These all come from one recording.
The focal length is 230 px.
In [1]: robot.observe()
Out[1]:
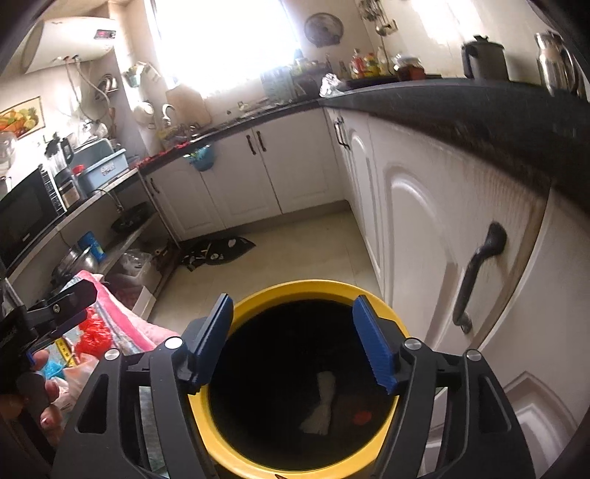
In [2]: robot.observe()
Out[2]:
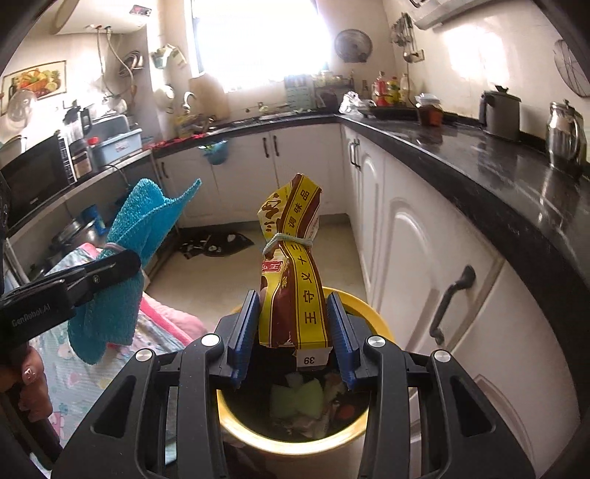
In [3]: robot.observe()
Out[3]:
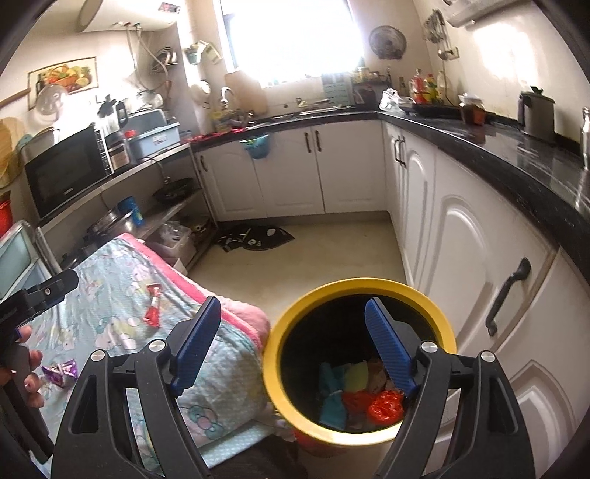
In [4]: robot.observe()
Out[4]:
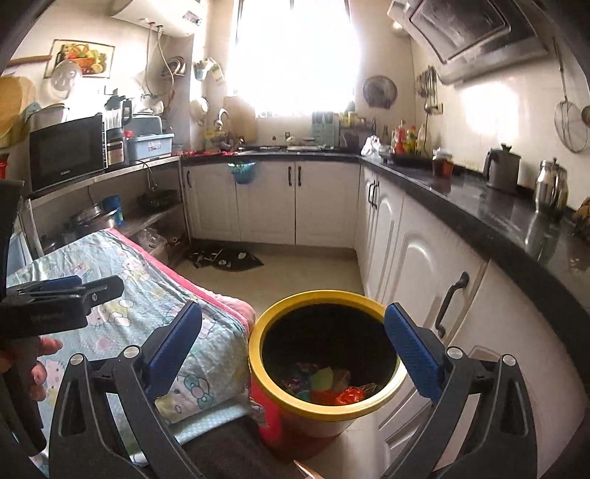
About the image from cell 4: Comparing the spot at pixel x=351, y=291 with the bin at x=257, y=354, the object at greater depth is the spot at pixel x=351, y=291.
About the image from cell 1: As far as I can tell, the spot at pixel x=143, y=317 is 1045 mm from the camera.
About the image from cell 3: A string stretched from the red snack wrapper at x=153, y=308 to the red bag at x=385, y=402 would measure 405 mm.
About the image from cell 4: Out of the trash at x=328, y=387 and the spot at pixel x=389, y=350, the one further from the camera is the trash at x=328, y=387.
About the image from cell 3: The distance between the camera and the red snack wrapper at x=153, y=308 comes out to 316 mm.
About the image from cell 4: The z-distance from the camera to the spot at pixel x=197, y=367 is 238 mm.
